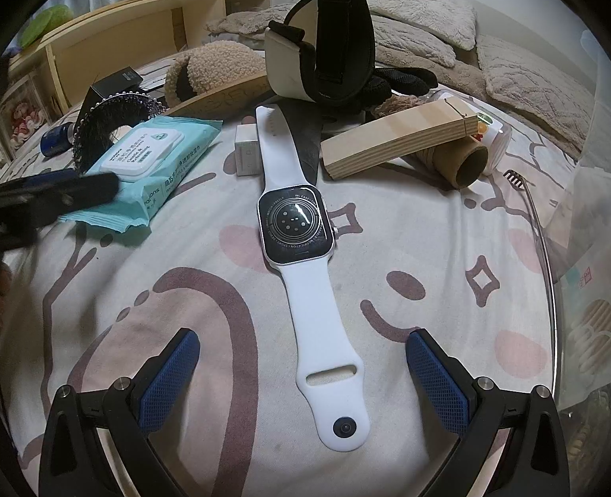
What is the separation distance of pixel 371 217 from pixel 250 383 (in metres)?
0.12

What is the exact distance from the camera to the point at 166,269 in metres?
0.12

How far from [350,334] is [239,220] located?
3.64 inches

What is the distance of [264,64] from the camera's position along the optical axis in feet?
0.85

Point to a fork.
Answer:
[528, 198]

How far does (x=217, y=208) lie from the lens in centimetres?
15.4

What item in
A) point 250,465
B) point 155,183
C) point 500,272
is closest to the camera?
point 250,465

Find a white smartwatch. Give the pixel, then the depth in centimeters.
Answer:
(297, 225), 12.6 centimeters

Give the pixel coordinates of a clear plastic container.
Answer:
(591, 234)

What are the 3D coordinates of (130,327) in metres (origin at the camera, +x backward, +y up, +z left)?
(-0.098, -0.040, 0.090)

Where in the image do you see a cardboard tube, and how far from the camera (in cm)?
(460,162), 14.7 cm

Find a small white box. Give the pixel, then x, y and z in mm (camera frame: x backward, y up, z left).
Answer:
[247,155], at (-170, 70, 43)

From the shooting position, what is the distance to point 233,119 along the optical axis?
240 mm

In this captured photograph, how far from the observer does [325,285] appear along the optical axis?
11.7 cm

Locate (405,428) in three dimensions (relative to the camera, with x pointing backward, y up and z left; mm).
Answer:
(-74, -73, -42)

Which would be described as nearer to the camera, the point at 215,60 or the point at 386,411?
the point at 386,411

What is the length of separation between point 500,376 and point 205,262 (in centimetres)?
17.0

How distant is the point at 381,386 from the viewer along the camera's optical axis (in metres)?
0.09

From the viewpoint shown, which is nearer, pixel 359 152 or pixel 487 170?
pixel 359 152

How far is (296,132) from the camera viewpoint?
165 mm

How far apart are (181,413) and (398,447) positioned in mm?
92

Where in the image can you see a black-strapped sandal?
(322, 55)

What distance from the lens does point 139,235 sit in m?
0.14
